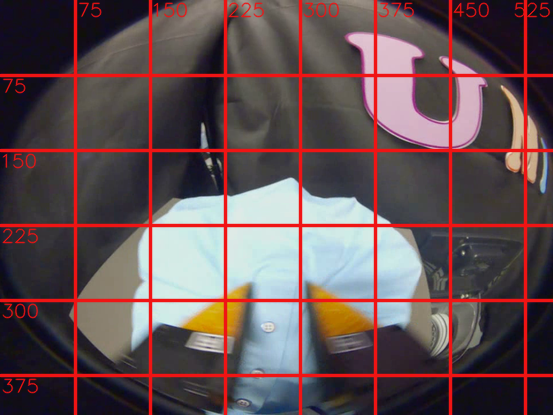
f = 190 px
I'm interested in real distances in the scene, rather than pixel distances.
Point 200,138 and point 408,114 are 393 millimetres apart.
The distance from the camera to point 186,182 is 326 millimetres.
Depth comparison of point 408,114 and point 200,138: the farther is point 200,138.
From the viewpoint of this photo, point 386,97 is 232 millimetres away.
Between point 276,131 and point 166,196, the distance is 246 millimetres.
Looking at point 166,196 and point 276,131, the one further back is point 276,131.
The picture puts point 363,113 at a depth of 273 millimetres.
